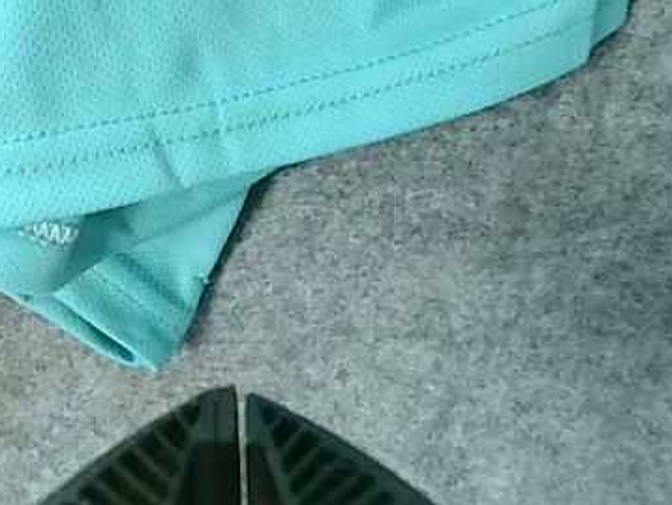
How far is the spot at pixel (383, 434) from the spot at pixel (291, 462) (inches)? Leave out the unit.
4.1
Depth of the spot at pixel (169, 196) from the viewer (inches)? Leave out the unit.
7.5
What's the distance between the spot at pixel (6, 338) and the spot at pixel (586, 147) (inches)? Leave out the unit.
6.5
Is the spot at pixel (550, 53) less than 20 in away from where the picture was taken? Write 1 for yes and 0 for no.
1
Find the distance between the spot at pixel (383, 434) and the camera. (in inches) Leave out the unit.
8.5
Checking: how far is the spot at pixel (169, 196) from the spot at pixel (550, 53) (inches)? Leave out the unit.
3.5
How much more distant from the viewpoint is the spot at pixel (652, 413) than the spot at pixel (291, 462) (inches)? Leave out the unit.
3.4
